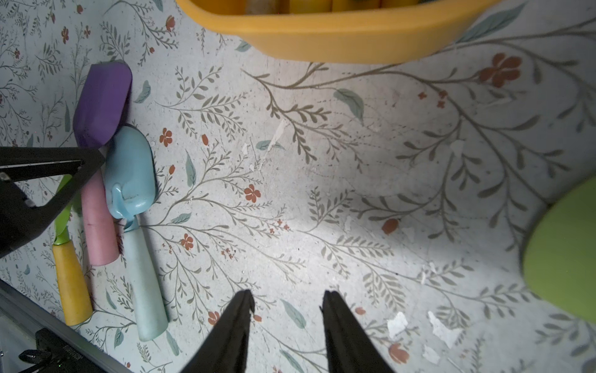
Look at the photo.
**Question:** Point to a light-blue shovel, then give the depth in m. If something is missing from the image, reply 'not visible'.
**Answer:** (132,175), 0.206 meters

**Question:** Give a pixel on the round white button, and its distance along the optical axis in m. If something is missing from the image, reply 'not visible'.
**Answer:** not visible

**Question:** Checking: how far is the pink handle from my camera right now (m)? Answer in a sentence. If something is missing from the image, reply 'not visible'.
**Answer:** The depth is 0.221 meters.

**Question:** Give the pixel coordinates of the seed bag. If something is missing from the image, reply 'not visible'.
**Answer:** not visible

